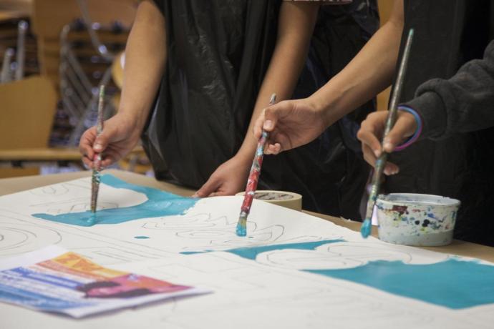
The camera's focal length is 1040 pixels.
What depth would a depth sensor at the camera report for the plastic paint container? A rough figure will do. approximately 1.5 m
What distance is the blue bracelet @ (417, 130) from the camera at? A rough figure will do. approximately 1.4 m
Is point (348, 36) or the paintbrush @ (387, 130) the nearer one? the paintbrush @ (387, 130)
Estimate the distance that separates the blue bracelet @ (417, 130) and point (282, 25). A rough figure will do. approximately 0.6 m
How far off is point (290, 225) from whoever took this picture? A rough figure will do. approximately 1.6 m
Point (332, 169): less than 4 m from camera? yes
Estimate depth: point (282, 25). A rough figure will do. approximately 2.0 m
